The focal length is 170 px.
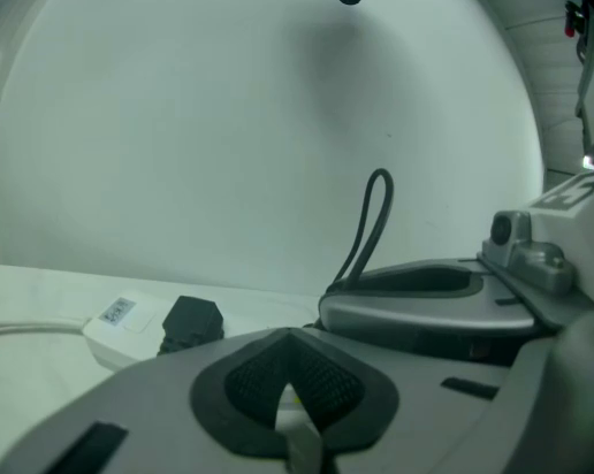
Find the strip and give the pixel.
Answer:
(122, 331)

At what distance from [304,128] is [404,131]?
0.484 feet

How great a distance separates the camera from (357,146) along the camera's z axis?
189mm

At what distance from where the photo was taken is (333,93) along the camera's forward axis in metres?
0.164

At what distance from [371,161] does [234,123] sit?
0.162m

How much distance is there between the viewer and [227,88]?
142 millimetres

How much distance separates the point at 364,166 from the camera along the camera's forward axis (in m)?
0.198

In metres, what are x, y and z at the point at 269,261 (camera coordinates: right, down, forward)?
(-0.034, 0.031, 0.212)

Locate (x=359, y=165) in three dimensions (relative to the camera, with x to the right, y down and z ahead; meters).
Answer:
(0.075, -0.086, 0.196)

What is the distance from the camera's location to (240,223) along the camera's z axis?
193mm

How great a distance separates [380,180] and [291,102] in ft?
0.457

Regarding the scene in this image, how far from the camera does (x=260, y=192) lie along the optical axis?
0.186 meters

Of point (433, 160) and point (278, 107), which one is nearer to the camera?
point (278, 107)

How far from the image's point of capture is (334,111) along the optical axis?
170 millimetres

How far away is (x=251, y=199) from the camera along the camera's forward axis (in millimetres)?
186

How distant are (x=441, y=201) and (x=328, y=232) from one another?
21.8 centimetres
